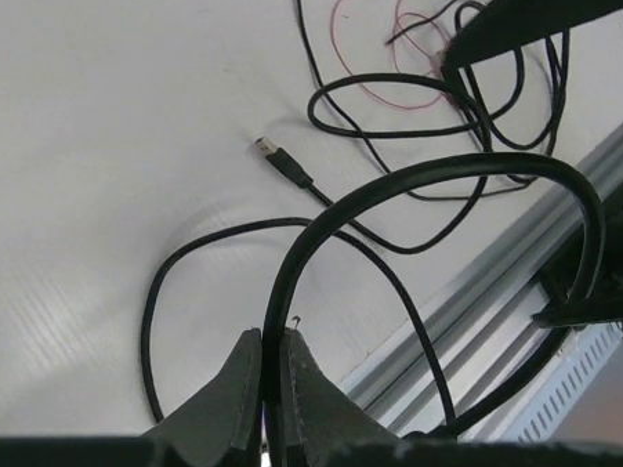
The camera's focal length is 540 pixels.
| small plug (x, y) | (275,154) |
